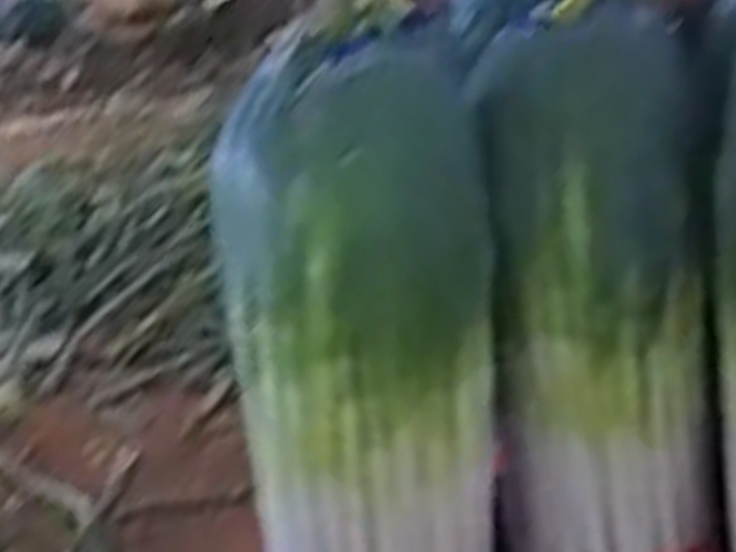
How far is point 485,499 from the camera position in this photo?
163.6cm

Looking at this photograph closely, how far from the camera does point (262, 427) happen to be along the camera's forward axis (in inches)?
60.42

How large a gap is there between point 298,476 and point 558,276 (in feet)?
1.119

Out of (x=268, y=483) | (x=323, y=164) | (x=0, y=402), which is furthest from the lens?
(x=0, y=402)

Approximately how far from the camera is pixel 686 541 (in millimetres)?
1652

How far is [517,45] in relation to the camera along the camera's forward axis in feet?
5.559

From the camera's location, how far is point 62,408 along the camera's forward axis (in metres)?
2.602

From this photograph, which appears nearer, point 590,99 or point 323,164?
point 323,164

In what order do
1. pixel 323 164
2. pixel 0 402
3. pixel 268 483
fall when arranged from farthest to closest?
pixel 0 402 > pixel 268 483 > pixel 323 164

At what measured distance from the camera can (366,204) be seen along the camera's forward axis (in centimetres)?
144.7

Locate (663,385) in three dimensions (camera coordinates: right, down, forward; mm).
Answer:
(323, 120, 1645)

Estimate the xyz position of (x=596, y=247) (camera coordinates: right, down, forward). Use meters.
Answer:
(0.239, -0.030, 1.583)

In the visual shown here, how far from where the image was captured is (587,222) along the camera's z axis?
156.6 centimetres

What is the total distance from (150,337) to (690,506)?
4.410 ft

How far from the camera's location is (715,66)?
1.563 m

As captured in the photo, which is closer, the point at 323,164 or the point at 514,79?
the point at 323,164

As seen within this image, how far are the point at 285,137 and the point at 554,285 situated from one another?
1.145ft

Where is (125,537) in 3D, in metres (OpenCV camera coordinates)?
(-0.345, 0.372, 2.129)

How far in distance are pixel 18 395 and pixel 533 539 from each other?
1.276m

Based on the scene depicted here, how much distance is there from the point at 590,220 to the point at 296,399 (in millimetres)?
357

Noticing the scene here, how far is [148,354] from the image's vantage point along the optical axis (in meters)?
2.716

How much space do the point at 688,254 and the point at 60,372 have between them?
1.369 m
